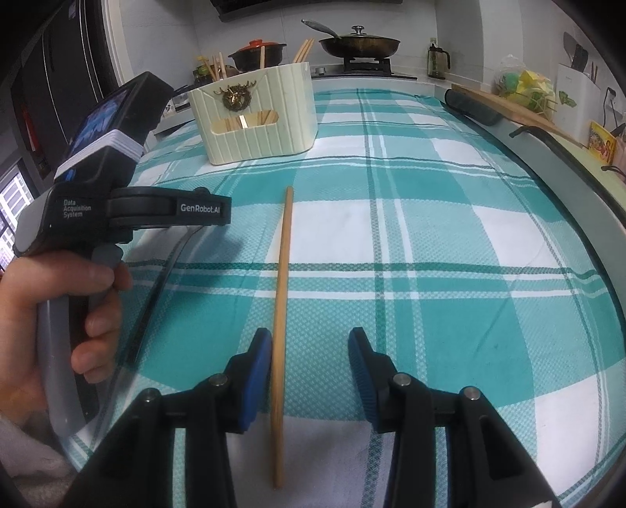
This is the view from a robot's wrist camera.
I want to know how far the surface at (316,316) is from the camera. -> Approx. 14 centimetres.
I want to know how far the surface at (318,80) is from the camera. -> Approx. 56 centimetres.
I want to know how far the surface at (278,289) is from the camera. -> Approx. 15 centimetres.
